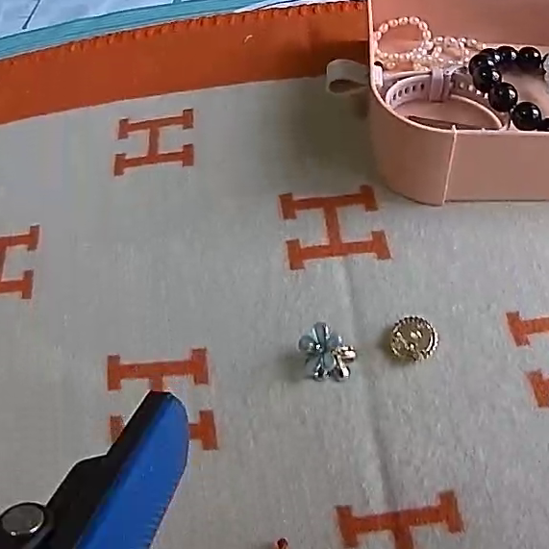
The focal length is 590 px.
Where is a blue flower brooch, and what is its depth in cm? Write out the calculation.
Pixel: (326, 353)
Endpoints: (302, 335), (347, 378)
Size in the image = sqrt((347 - 302)^2 + (378 - 335)^2) = 62 px
Real size ≈ 2.5 cm
Depth = focal length * real size / size in the image = 590 * 2.5 / 62 = 23.8 cm
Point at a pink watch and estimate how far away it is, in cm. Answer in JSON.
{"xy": [427, 88], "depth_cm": 31.5}
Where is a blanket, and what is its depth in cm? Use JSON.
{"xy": [33, 367], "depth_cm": 23.4}
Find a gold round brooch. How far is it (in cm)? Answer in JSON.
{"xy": [412, 338], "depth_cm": 24.0}
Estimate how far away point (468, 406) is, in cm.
22.8
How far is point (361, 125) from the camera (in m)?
0.314
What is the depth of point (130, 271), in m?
0.262
